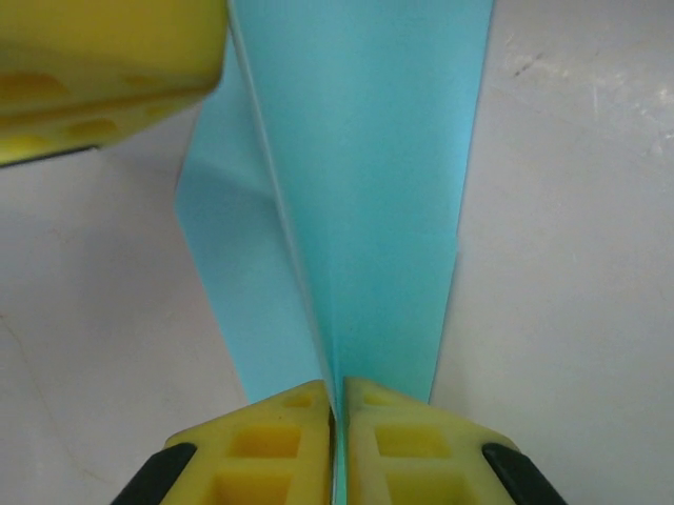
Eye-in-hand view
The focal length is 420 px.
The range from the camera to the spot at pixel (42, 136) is 0.074 m.
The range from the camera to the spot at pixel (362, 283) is 0.101 m.
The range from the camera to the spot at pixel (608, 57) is 0.084 m.
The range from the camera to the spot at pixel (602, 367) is 0.074 m.
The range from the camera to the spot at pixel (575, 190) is 0.082 m.
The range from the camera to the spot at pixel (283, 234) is 0.117 m.
